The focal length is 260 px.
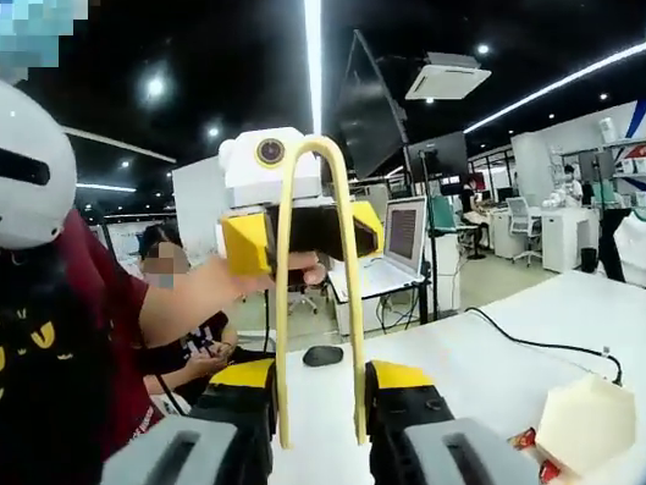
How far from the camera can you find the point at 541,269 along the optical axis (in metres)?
2.52

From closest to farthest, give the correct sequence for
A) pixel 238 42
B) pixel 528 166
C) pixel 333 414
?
pixel 333 414 < pixel 238 42 < pixel 528 166

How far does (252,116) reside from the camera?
138.54 inches

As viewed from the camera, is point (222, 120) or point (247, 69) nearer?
point (247, 69)

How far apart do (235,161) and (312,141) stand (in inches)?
4.28

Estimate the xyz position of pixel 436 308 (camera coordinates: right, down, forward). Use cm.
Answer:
(89.4, 51.6, 184.0)

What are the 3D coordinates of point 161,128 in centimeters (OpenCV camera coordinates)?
(-249.3, -177.5, 313.7)

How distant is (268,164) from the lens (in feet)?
0.61

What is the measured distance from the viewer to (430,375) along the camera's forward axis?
44.3 cm

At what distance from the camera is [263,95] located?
299.5 centimetres

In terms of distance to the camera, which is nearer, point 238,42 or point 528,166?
point 238,42

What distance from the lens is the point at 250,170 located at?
0.19 meters

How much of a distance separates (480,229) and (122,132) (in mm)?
6127

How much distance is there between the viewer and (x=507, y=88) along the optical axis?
8.929ft

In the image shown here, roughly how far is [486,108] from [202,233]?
225.64 inches

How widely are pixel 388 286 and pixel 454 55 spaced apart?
9.631 ft

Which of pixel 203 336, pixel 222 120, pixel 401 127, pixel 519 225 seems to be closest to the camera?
pixel 401 127

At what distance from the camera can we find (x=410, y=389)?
0.252ft

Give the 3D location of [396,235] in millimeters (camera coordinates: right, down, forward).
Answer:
(268, -27, 915)

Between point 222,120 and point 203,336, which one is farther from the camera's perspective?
point 222,120

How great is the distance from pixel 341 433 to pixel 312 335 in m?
2.14

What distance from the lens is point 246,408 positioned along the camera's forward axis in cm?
6.6

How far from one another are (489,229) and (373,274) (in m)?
3.88
